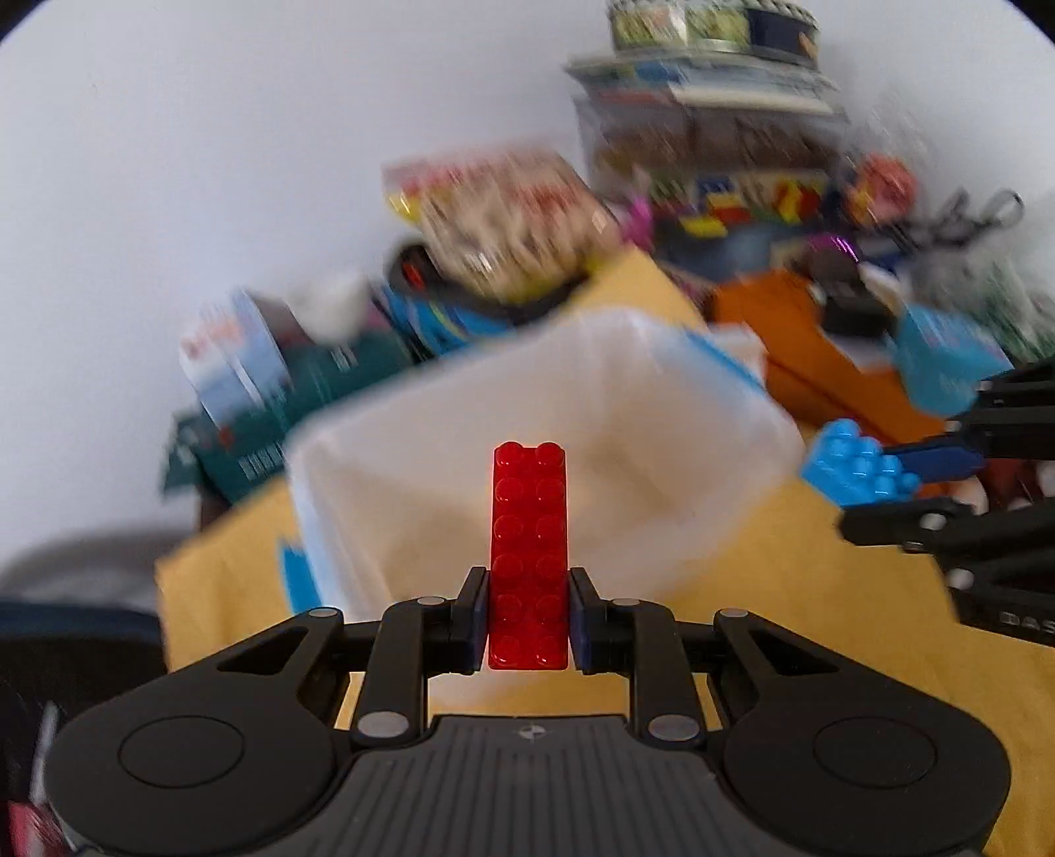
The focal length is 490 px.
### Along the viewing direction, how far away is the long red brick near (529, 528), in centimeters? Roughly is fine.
15 cm.

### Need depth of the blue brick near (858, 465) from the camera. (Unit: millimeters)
161 mm.

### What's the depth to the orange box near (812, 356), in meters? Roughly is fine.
0.42 m.

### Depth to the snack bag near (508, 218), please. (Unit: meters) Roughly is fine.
0.49 m.

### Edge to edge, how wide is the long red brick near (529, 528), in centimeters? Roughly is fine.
2 cm.

